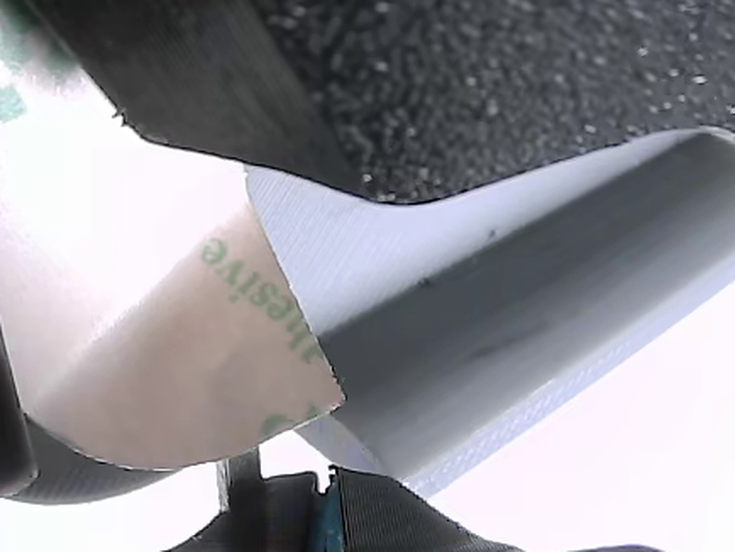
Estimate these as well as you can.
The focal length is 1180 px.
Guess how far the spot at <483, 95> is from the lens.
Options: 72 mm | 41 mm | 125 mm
72 mm
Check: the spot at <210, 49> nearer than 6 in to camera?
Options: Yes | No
Yes
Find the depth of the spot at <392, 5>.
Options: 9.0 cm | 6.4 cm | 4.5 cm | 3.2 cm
6.4 cm
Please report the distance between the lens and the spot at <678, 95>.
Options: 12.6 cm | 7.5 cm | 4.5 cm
7.5 cm
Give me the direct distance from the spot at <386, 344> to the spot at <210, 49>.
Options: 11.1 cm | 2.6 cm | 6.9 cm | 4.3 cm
6.9 cm
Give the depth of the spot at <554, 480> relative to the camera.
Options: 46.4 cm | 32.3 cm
32.3 cm
